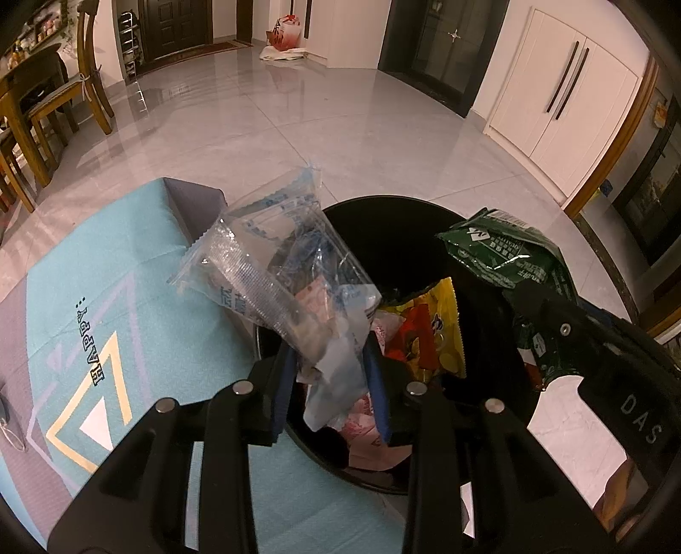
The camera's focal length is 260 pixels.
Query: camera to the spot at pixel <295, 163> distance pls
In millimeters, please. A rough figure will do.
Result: The depth is 805 millimeters.
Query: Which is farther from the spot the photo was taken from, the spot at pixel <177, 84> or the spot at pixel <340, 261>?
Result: The spot at pixel <177, 84>, I'd say.
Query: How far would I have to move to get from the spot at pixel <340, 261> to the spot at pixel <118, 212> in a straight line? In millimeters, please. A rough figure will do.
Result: 286 millimeters or so.
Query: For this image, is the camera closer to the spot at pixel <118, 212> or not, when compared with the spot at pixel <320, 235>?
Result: No.
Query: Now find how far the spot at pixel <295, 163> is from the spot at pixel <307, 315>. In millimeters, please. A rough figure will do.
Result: I'd say 811 millimeters.
